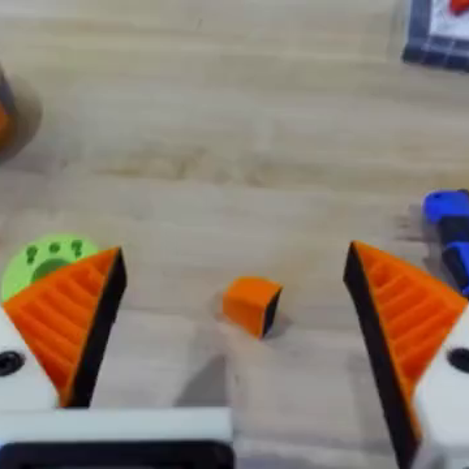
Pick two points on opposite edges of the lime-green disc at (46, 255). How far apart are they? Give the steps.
Actual size ≈ 7.4 cm
Opposite edges: (1, 280), (82, 237)
Size in the image = √((82 - 1)² + (280 - 237)²) = 92 px
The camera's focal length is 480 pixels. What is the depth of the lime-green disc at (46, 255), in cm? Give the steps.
Depth = focal length × actual size / size in the image = 480 × 7.4 / 92 = 38.6 cm
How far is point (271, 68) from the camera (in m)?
0.54
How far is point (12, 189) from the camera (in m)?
0.46
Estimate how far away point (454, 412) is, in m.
0.10
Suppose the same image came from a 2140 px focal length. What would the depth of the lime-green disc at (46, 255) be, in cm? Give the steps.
Depth = focal length × actual size / size in the image = 2140 × 7.4 / 92 = 172.1 cm
